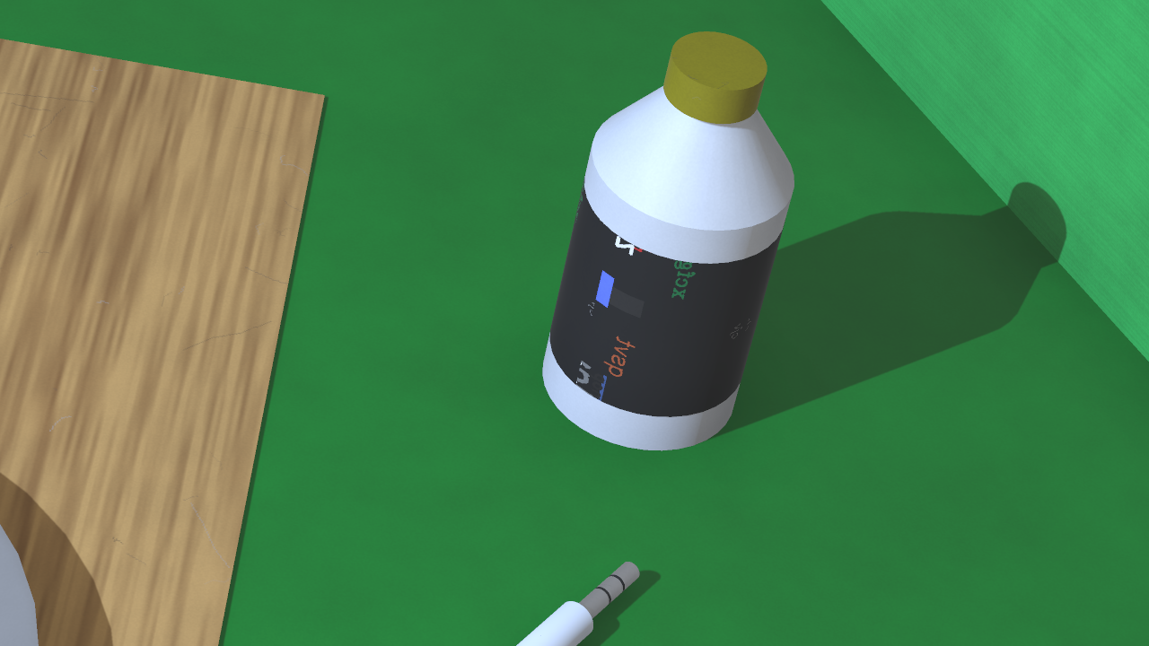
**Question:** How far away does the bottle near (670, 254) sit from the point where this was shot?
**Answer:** 102.6 cm.

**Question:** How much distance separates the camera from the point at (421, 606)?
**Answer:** 100.6 cm.

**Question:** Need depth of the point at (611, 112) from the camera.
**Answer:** 121.6 cm.

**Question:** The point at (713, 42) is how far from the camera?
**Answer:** 102.4 cm.

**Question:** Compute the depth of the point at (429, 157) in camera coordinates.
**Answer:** 117.6 cm.

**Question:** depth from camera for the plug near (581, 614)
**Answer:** 99.9 cm.

